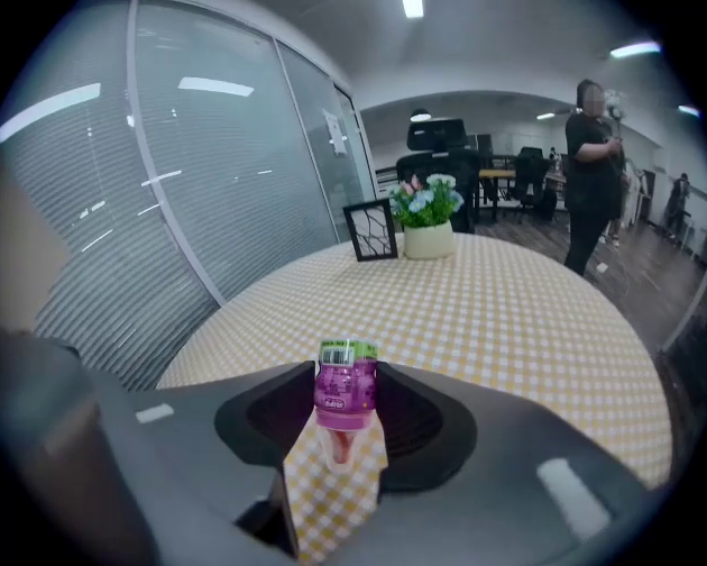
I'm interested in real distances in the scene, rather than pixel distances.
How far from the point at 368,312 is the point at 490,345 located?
196 mm

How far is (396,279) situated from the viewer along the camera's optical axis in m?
0.356

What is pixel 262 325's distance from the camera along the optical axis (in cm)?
34.6

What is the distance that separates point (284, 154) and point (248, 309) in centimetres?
98.6

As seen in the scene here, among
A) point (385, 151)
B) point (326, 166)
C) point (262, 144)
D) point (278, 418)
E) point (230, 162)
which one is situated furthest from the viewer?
point (385, 151)

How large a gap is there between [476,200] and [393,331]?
297.4 centimetres

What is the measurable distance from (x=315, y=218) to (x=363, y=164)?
1.815 meters

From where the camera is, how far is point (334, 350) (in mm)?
97

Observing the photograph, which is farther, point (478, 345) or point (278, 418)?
point (478, 345)

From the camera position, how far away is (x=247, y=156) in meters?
0.630

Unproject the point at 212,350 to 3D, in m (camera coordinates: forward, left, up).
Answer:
(0.310, 0.326, -0.159)

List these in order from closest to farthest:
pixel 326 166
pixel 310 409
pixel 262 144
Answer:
pixel 310 409 → pixel 262 144 → pixel 326 166

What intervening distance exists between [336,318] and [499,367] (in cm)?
26.2

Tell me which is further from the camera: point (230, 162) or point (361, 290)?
point (230, 162)

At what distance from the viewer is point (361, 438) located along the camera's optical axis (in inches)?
5.65

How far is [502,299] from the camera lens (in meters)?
0.230

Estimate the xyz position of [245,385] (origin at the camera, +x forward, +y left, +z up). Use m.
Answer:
(0.060, 0.047, -0.045)

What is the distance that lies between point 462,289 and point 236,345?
0.469m

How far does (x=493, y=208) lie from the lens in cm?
212.9

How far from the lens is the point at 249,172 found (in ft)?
2.165

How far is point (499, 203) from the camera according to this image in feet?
7.567

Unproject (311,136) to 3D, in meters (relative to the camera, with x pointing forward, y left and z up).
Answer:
(1.080, 0.334, 1.176)

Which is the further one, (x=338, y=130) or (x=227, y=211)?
(x=338, y=130)
